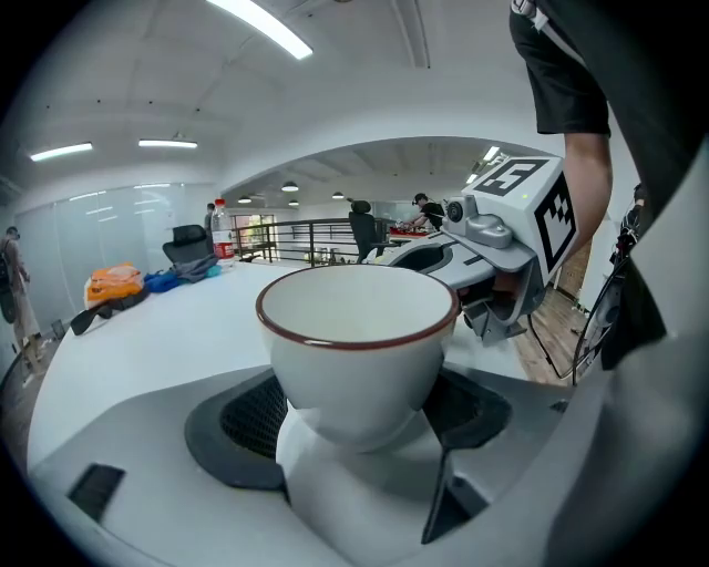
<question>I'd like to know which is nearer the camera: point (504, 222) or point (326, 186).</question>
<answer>point (504, 222)</answer>
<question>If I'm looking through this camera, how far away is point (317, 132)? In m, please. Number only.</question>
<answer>2.28</answer>
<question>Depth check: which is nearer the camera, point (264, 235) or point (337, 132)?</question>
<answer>point (337, 132)</answer>
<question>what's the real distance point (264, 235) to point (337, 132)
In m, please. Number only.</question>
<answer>3.07</answer>
